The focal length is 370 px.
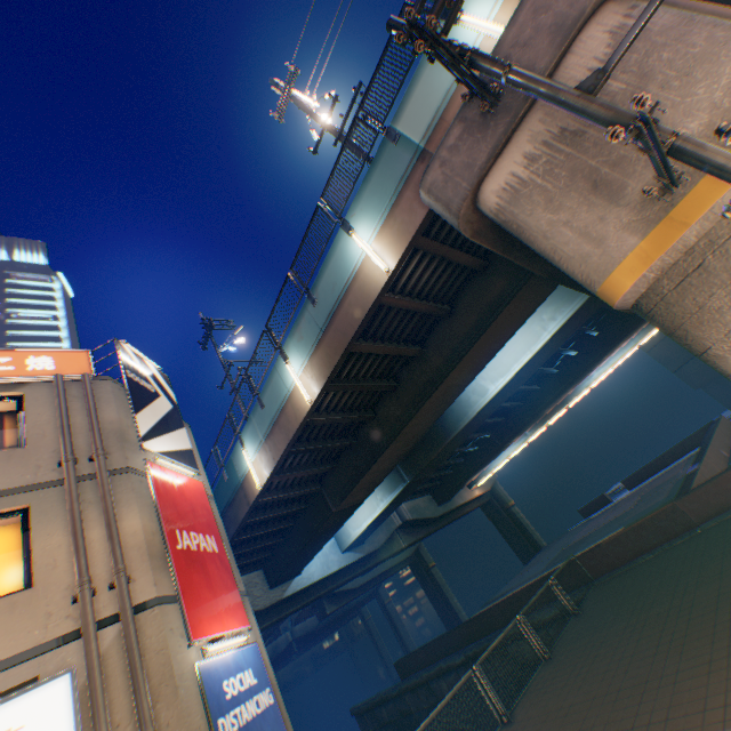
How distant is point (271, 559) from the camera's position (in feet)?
69.1

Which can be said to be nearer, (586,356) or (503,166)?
(503,166)

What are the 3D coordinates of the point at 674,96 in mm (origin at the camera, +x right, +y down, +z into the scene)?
(3999, -3481, 4730)

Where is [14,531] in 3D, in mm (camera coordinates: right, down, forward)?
(-6929, 3279, 7211)

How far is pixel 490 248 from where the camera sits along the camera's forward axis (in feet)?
25.5

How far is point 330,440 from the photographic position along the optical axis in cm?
1496

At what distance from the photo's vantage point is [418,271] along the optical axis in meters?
10.3

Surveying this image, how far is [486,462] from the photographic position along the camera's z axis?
29594 millimetres

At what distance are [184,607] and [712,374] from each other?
4622 centimetres

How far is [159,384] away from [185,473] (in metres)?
3.58

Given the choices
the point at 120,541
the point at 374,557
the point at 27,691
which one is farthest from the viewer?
the point at 374,557

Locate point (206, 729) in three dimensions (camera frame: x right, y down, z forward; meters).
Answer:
(-2.77, 6.32, 6.35)

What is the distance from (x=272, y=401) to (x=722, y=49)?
13.2 m

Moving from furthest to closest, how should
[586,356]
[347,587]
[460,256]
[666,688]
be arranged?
[347,587]
[586,356]
[460,256]
[666,688]

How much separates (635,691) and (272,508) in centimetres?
1417

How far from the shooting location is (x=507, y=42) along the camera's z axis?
619cm

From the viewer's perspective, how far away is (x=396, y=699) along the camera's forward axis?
822 inches

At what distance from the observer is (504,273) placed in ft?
35.2

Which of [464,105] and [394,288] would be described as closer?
[464,105]

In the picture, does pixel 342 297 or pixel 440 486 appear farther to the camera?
pixel 440 486

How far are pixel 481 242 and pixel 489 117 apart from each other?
218cm

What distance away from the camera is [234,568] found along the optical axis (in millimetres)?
10391

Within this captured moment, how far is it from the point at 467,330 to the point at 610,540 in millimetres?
9576
